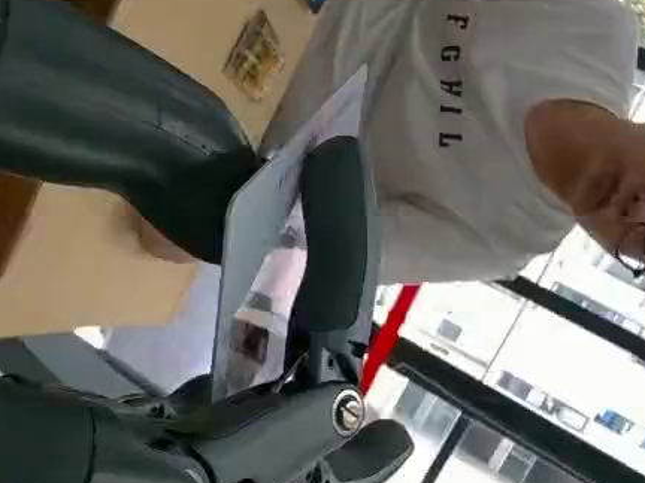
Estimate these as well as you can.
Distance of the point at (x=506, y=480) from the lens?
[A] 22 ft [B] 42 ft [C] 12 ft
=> C
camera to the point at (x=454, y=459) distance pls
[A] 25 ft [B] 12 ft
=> B
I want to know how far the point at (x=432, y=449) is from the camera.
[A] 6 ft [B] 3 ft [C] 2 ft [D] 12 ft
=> D
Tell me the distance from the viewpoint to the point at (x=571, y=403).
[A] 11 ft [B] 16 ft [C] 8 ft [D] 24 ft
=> A
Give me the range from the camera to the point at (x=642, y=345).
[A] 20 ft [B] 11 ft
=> B
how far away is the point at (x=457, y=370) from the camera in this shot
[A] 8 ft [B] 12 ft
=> B
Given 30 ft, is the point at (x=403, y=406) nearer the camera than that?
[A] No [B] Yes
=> B
